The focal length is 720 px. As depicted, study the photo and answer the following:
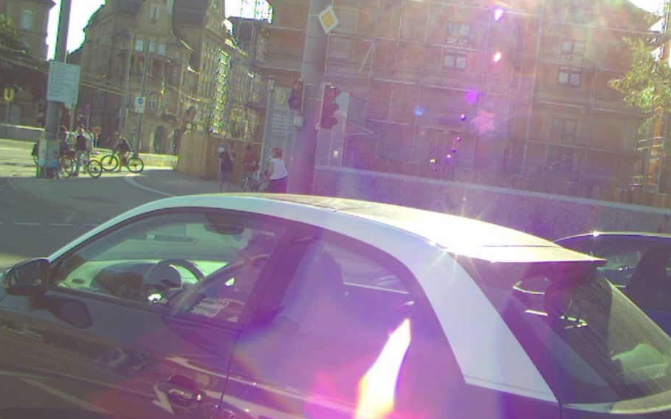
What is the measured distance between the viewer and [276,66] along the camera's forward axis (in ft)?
124

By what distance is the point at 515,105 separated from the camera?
3692 cm

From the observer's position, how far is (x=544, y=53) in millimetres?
36670

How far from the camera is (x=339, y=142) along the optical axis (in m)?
29.3

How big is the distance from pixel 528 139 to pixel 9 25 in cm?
6470

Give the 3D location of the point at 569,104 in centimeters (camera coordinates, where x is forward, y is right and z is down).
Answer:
(3551, 1202, -515)

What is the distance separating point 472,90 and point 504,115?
83.6 inches

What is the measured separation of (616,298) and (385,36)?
114 feet

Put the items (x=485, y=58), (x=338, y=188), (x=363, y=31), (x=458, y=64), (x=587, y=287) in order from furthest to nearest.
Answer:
(x=458, y=64) → (x=363, y=31) → (x=485, y=58) → (x=338, y=188) → (x=587, y=287)

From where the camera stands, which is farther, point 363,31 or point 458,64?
point 458,64

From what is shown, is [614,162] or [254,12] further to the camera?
[254,12]

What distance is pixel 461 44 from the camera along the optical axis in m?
42.6

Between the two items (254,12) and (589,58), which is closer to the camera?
(589,58)

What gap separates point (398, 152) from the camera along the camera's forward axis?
3722cm

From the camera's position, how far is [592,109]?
116 feet

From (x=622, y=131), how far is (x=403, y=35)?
12.5 meters

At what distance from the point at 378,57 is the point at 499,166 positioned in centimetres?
847

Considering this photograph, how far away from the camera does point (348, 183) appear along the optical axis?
2133 cm

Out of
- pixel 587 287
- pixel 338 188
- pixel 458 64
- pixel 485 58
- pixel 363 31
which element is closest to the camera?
pixel 587 287

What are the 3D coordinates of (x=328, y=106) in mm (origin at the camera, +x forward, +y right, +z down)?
(13569, -85, -1861)

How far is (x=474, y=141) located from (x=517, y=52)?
531 centimetres

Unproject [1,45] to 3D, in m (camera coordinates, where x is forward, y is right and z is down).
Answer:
(79.03, -33.62, -16.23)

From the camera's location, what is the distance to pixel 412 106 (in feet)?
122
